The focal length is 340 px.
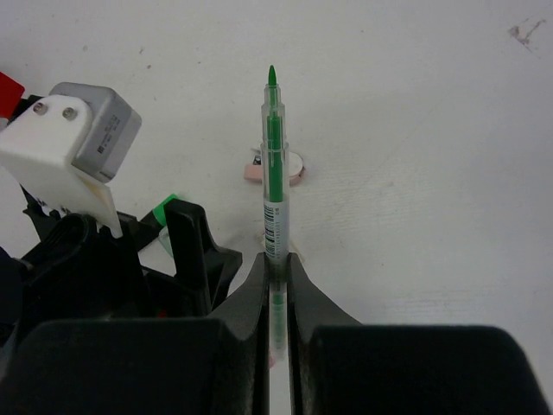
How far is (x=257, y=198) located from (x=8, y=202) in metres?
0.358

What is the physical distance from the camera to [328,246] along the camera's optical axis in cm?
37.0

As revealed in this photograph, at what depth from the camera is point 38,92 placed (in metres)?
0.475

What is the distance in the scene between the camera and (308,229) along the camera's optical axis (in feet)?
1.235

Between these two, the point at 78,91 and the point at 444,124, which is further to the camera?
the point at 444,124

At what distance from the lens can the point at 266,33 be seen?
414 millimetres

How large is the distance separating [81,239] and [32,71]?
1.469 feet

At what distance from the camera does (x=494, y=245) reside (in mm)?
337

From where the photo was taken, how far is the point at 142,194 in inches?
16.67

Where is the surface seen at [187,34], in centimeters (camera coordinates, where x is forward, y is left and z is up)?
(43.7, 12.5, 23.1)

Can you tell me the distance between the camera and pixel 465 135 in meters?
0.354

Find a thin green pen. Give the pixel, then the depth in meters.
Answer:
(274, 164), 0.118 meters

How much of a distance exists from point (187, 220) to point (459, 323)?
294 millimetres

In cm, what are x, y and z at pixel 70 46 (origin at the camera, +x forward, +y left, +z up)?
(47.3, 30.0, 23.5)

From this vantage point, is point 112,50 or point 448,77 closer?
point 448,77

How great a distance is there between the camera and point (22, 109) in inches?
6.47

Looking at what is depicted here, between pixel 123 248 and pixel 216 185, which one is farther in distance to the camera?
pixel 216 185

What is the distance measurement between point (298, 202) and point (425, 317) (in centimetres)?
17.8
